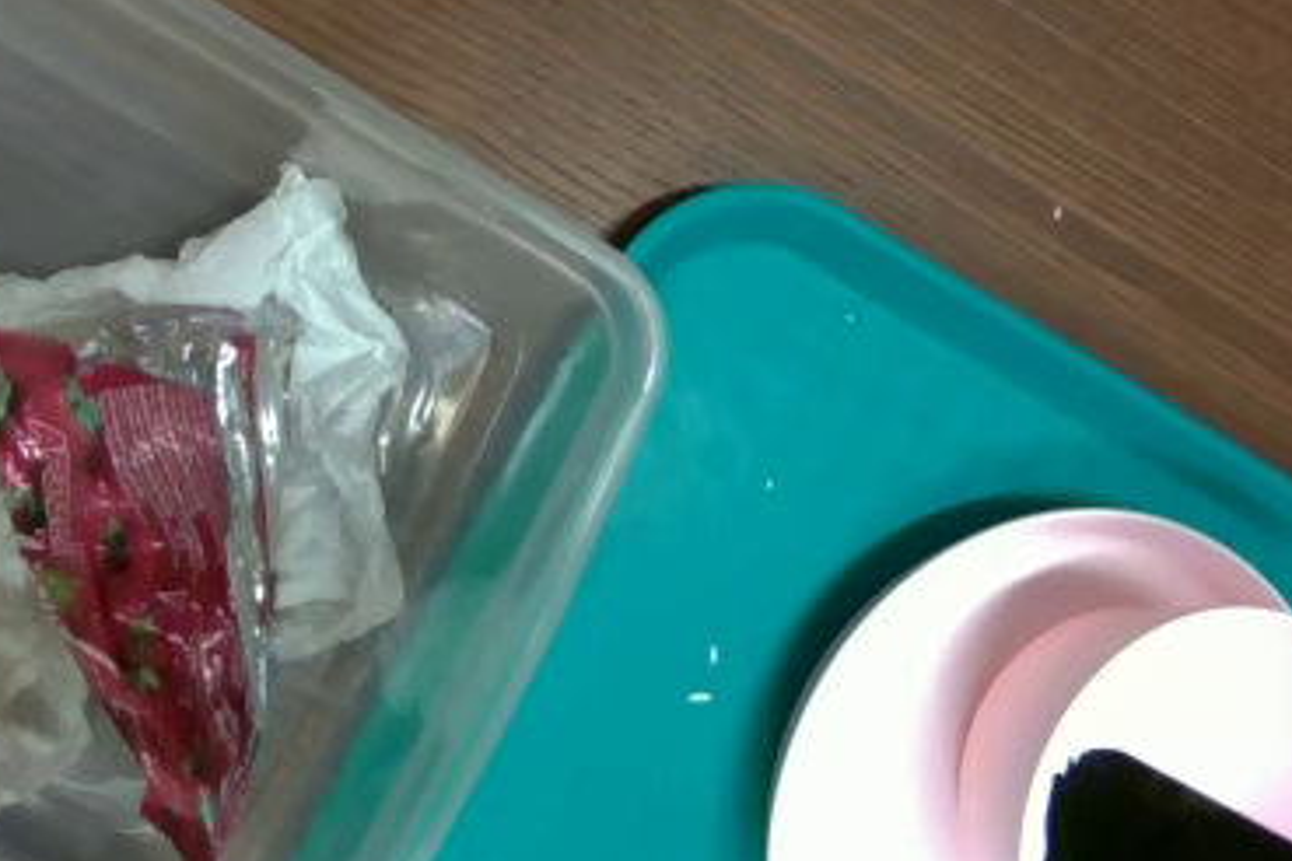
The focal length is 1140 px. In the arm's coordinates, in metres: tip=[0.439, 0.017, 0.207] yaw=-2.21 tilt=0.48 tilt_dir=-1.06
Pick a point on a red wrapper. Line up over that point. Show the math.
Red wrapper: at (131, 435)
Spot straight below the gripper: (353, 516)
Gap right in the image ≈ -0.047 m
Gap up in the image ≈ 0.021 m
Image right, in the arm's axes = (cos(yaw), sin(yaw)) = (cos(-2.21), sin(-2.21)) = (-0.597, -0.803)
Image up, in the arm's axes = (-sin(yaw), cos(yaw)) = (0.803, -0.597)
Move = gap right × image right + gap up × image up = -0.047 × (-0.597, -0.803) + 0.021 × (0.803, -0.597) = (0.045, 0.025) m
Goal = tip + move = (0.439, 0.017) + (0.045, 0.025) = (0.484, 0.042) m
Length of the move = √(0.045² + 0.025²) = 0.051 m
Lined up already (within 0.02 m)? 0.051 ≥ 0.02, so no
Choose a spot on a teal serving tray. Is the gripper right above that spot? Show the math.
Teal serving tray: at (884, 418)
Spot straight below the gripper: (353, 516)
Gap right in the image ≈ 0.155 m
Gap up in the image ≈ 0.022 m
Image right, in the arm's axes = (cos(yaw), sin(yaw)) = (cos(-2.21), sin(-2.21)) = (-0.597, -0.803)
Image up, in the arm's axes = (-sin(yaw), cos(yaw)) = (0.803, -0.597)
Move = gap right × image right + gap up × image up = 0.155 × (-0.597, -0.803) + 0.022 × (0.803, -0.597) = (-0.075, -0.138) m
Goal = tip + move = (0.439, 0.017) + (-0.075, -0.138) = (0.364, -0.121) m
Length of the move = √((-0.075)² + (-0.138)²) = 0.157 m
Lined up (within 0.02 m)? 0.157 ≥ 0.02, so no
